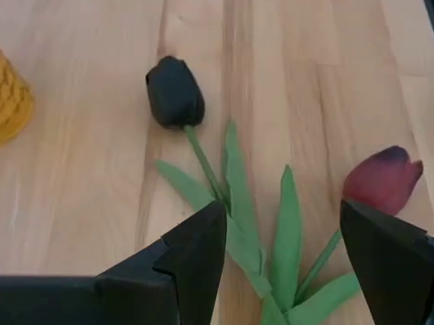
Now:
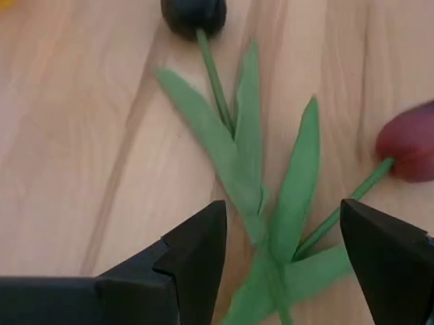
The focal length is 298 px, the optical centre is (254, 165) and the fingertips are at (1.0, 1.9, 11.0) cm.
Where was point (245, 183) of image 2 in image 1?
[246, 250]
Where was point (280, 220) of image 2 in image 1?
[279, 271]
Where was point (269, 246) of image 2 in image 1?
[274, 296]
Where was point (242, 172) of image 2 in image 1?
[243, 242]
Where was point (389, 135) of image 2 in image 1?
[352, 187]
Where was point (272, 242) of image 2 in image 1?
[275, 292]
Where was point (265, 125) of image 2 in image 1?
[254, 197]
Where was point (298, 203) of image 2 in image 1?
[290, 255]
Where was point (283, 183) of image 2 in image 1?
[275, 241]
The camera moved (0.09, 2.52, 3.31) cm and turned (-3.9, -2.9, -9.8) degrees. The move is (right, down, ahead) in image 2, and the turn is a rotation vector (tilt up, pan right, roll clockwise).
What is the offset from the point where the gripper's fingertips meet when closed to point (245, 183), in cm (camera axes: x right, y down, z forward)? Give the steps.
Match in image 1: (246, 250)
Lens distortion: small
With the camera's turn undone = (246, 250) rotated by (3.9, 2.9, 9.8) degrees = (249, 227)
Parallax in y = 227 − 183 = 44 px
Pixels from centre = 227 − 165 = 62 px
Depth = (focal length × move down − pixels from centre × move ahead) ÷ parallax = (298 × 2.52 − 62 × 3.31) ÷ 44 = (750.96 − 205.22) ÷ 44 = 545.74 ÷ 44 = 12.4 cm
Right of the camera = (x − centre x) × depth ÷ focal length = (245 − 254) × 12.4 ÷ 298 = -0.4 cm
Down from the camera = (y − centre y) × depth ÷ focal length = (183 − 165) × 12.4 ÷ 298 = 0.7 cm
From the fingertips = (right, down, depth) − fingertips = (-0.4, 0.7, 12.4) − (1.0, 1.9, 11.0) = (-1.4, -1.2, 1.4) cm
Between the fingers? no
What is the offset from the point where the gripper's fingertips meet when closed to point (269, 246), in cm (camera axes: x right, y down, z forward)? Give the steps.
Match in image 1: (274, 296)
Lens distortion: small
With the camera's turn undone = (274, 296) rotated by (3.9, 2.9, 9.8) degrees = (268, 276)
Parallax in y = 276 − 246 = 30 px
Pixels from centre = 276 − 165 = 111 px
Depth = (focal length × move down − pixels from centre × move ahead) ÷ parallax = (298 × 2.52 − 111 × 3.31) ÷ 30 = (750.96 − 367.41) ÷ 30 = 383.55 ÷ 30 = 12.8 cm
Right of the camera = (x − centre x) × depth ÷ focal length = (269 − 254) × 12.8 ÷ 298 = 0.6 cm
Down from the camera = (y − centre y) × depth ÷ focal length = (246 − 165) × 12.8 ÷ 298 = 3.5 cm
From the fingertips = (right, down, depth) − fingertips = (0.6, 3.5, 12.8) − (1.0, 1.9, 11.0) = (-0.4, 1.6, 1.8) cm
Between the fingers? no
